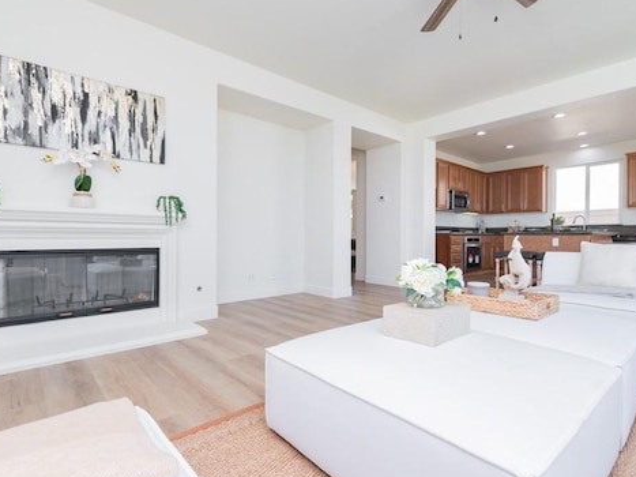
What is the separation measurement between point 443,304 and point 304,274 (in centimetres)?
363

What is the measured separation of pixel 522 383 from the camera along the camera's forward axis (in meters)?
1.04

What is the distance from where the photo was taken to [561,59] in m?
3.43

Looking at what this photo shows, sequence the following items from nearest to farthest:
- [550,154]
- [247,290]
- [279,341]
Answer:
1. [279,341]
2. [247,290]
3. [550,154]

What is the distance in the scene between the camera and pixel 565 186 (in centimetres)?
687

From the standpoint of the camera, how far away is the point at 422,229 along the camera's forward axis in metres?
5.34

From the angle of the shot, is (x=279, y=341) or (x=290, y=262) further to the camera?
(x=290, y=262)

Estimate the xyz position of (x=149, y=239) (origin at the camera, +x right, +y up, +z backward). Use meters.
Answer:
(-1.53, -0.01, -3.12)

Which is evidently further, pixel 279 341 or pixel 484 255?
pixel 484 255

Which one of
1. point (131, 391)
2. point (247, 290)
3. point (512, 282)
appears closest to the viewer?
point (131, 391)

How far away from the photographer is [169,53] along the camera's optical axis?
3284 millimetres

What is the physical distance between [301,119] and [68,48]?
252 centimetres

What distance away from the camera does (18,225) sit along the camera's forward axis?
2.48m

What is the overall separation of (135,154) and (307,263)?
2688 millimetres

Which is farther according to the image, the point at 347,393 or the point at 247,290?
the point at 247,290

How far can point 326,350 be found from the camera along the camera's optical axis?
1403 millimetres

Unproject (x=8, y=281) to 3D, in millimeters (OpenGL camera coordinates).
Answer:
(-2246, -313, -2537)

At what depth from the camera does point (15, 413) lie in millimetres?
1713

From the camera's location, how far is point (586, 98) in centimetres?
369

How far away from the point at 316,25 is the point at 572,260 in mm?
3176

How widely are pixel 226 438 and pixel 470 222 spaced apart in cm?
797

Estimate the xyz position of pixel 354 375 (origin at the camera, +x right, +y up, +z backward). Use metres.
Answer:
(0.13, -0.47, -1.16)

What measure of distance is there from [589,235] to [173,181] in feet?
21.5
